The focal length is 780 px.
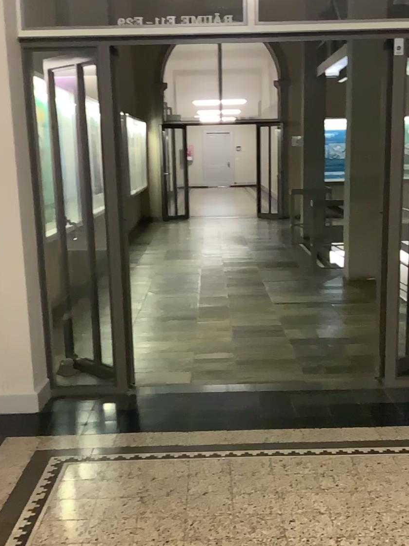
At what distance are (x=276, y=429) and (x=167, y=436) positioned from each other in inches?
23.7

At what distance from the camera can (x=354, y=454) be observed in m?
3.83

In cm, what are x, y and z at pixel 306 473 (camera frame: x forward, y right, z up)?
(363, 48, -95)

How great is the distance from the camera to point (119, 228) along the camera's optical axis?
4.91 m

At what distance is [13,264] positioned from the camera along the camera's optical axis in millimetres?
4467

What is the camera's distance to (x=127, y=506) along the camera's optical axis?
3.32 meters

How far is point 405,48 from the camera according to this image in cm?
461

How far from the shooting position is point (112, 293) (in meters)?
4.90

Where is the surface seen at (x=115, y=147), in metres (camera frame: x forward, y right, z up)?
(4.86, -0.54, 0.77)

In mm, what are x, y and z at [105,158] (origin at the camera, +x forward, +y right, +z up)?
(4850, -610, 701)

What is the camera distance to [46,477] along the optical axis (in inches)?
144

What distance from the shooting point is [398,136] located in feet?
15.3

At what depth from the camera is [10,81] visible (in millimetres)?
4326
